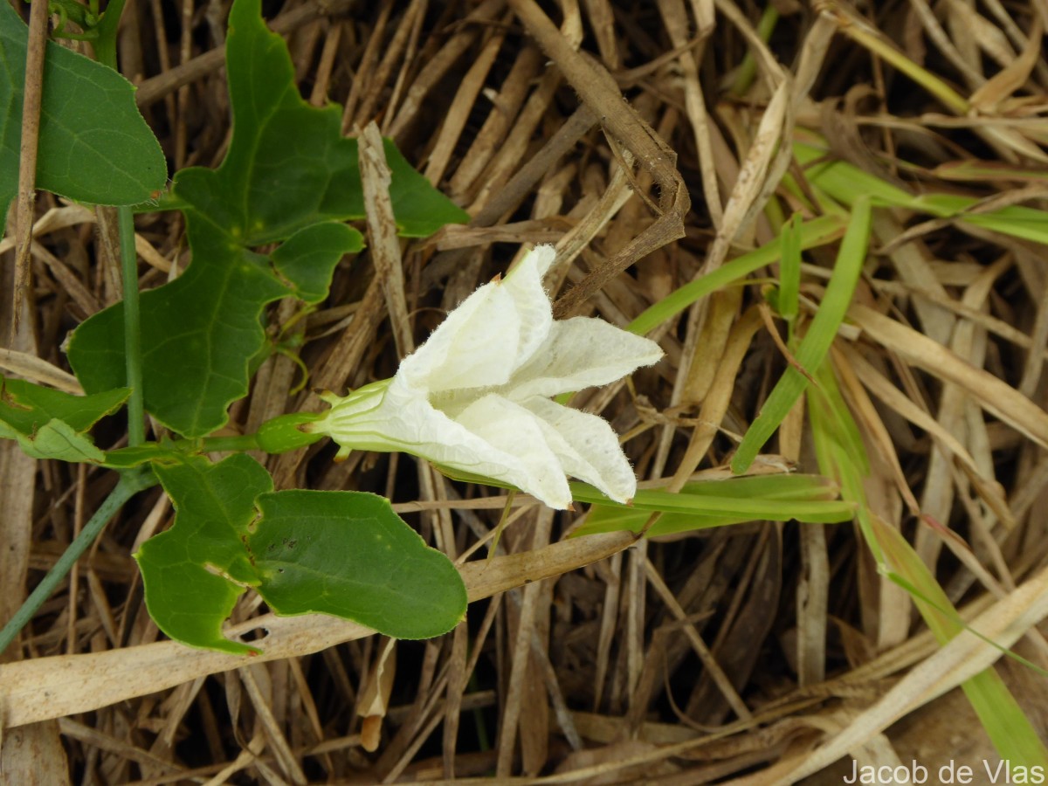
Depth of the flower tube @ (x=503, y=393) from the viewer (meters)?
0.147
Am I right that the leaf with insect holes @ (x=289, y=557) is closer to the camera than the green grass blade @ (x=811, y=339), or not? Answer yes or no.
yes
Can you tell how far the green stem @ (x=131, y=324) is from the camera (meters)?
0.163
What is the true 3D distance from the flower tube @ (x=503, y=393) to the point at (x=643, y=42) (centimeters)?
8.6
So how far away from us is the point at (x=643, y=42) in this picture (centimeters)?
21.1
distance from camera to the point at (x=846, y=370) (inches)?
7.8
